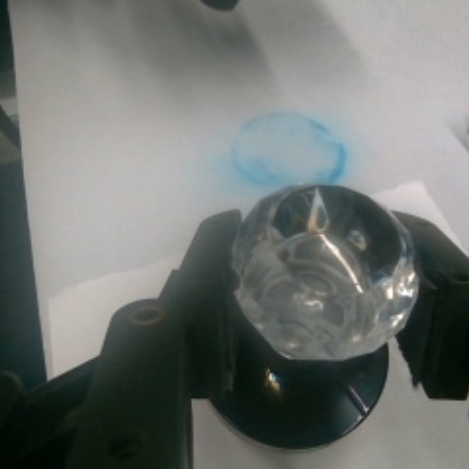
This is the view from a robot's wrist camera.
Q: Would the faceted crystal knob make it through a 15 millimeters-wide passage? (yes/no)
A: no
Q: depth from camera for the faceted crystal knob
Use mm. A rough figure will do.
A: 86
